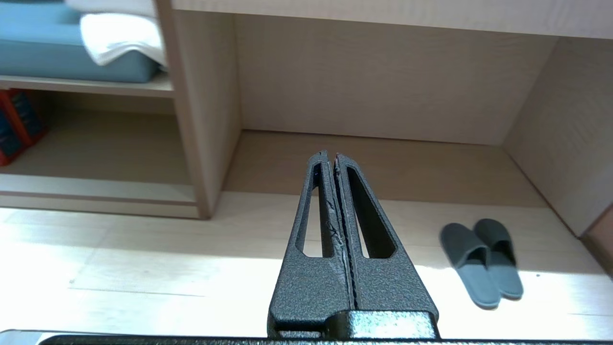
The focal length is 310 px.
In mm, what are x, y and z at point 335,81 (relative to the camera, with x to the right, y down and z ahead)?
(104, -359, 1216)

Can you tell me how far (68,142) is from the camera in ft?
3.588

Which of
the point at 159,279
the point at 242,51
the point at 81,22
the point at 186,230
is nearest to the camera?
the point at 81,22

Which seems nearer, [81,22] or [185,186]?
[81,22]

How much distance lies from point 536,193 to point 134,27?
1382 millimetres

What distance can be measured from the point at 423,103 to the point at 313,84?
0.453m

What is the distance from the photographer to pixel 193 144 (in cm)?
78.7

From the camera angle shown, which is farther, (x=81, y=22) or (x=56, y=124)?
(x=56, y=124)

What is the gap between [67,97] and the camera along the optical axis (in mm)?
1222

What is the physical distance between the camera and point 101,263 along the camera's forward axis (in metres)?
0.823

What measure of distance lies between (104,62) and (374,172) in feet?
2.947

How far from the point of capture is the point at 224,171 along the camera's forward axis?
1.095 metres

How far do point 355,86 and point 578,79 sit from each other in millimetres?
735

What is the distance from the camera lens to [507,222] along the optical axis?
40.37 inches

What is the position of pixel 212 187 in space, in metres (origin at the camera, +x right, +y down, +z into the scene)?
(-0.298, 0.045, 0.954)

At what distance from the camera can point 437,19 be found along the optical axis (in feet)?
1.914

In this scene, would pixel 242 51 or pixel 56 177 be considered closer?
pixel 56 177

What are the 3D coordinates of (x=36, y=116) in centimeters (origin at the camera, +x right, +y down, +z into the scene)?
(-96.2, -20.0, 107.6)

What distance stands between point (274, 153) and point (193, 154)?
467mm

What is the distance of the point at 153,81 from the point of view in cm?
72.1

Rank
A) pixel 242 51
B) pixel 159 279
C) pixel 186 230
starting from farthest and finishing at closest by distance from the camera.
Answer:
pixel 242 51 → pixel 186 230 → pixel 159 279

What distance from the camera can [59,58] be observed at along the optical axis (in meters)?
0.675

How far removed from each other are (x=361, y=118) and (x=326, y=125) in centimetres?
15.3
